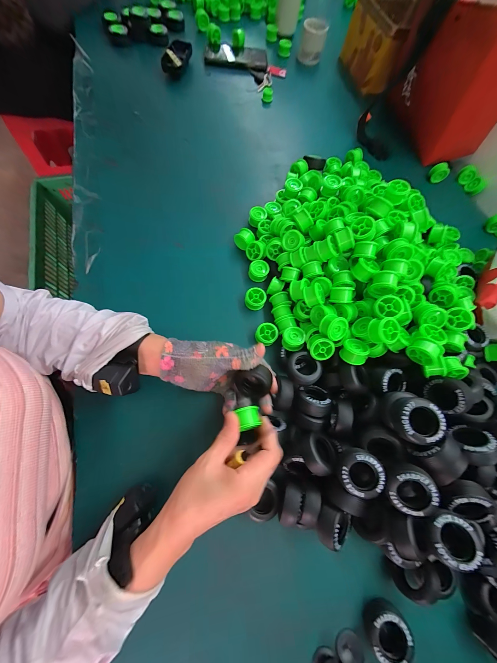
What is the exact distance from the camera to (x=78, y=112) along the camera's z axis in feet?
1.682

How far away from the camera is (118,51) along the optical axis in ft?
2.141

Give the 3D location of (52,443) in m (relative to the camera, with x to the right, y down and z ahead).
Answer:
(-0.231, 0.133, 0.270)

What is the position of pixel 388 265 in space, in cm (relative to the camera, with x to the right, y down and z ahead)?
(19.7, -9.3, 32.1)

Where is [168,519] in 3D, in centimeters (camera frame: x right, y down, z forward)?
(-7.7, 18.1, 21.9)

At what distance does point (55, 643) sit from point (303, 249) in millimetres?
508

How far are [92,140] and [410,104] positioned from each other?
2.438 ft

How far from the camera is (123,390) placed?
0.260 meters

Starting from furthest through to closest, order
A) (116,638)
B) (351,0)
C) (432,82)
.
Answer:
(351,0) → (432,82) → (116,638)

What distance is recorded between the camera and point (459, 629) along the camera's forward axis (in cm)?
28.6

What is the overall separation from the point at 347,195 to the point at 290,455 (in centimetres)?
43.6

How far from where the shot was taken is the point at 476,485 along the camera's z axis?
26.3 cm

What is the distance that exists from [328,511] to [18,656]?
0.307 m

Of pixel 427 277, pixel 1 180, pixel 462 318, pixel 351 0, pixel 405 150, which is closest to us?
pixel 462 318

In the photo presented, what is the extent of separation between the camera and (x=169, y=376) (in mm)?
295

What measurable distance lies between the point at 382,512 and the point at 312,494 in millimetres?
78

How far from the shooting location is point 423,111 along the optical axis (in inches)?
21.23

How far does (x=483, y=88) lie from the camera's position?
431 mm

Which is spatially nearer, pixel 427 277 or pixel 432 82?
pixel 427 277

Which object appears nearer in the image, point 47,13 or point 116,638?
point 116,638

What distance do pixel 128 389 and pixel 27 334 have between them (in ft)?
0.497

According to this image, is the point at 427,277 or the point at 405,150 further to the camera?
the point at 405,150

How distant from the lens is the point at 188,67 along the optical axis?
63.8 centimetres
